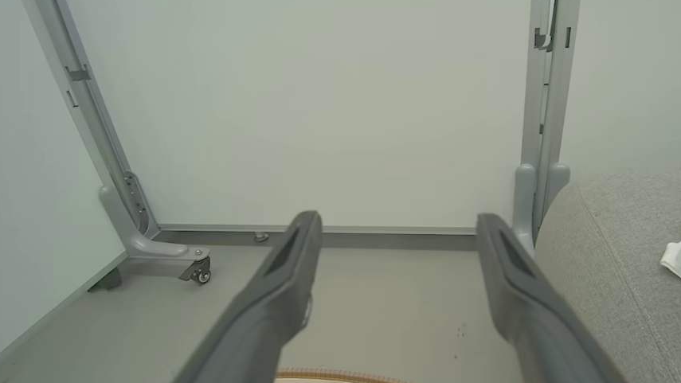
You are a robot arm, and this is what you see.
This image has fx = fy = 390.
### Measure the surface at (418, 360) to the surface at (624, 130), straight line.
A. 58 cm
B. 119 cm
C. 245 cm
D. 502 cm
A.

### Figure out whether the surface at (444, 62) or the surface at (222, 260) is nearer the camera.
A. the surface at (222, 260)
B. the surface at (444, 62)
B.

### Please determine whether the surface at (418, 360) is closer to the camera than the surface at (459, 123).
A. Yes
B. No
A.

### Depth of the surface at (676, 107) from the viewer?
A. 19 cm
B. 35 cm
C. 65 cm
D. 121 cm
C.

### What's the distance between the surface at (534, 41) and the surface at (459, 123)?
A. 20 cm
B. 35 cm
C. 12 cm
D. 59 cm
A.

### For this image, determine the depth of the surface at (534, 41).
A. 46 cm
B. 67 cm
B.

